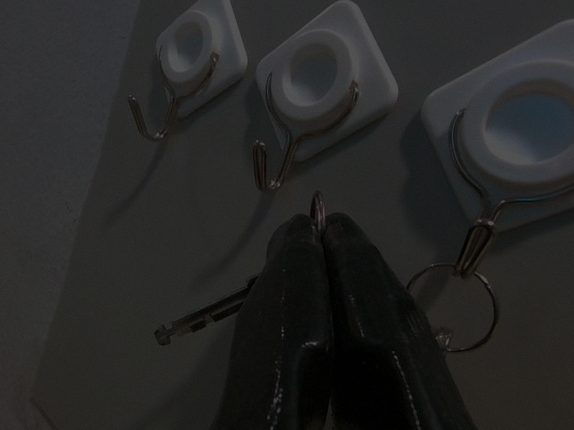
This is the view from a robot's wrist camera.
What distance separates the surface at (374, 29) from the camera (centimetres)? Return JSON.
{"answer_cm": 11.4}
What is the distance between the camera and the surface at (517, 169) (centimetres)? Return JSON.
{"answer_cm": 8.6}
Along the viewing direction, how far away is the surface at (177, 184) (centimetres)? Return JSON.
{"answer_cm": 15.7}
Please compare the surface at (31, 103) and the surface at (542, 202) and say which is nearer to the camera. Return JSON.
{"answer": "surface at (542, 202)"}
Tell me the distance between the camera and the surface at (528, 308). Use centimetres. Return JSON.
{"answer_cm": 8.9}
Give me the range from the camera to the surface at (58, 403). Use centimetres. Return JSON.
{"answer_cm": 19.3}
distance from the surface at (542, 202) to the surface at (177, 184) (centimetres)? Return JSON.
{"answer_cm": 12.9}
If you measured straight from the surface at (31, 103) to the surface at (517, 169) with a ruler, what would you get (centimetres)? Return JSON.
{"answer_cm": 26.5}
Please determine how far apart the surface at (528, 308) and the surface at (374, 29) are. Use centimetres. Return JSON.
{"answer_cm": 9.1}
